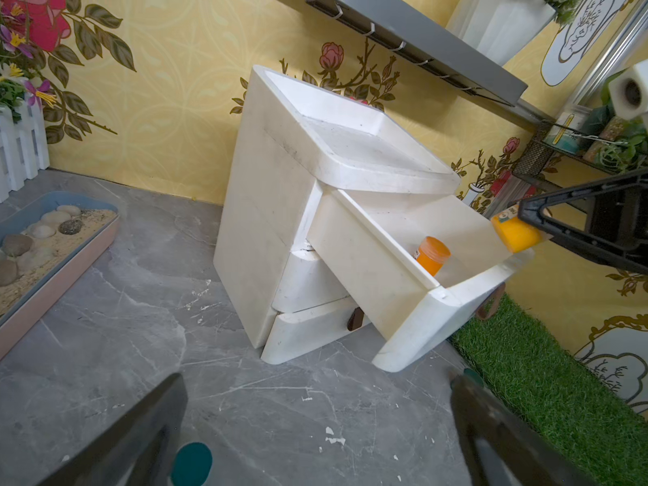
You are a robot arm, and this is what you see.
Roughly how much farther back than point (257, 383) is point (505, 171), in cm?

48.4 centimetres

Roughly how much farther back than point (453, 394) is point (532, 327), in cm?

54.2 centimetres

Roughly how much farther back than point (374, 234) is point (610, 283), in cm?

40.6 centimetres

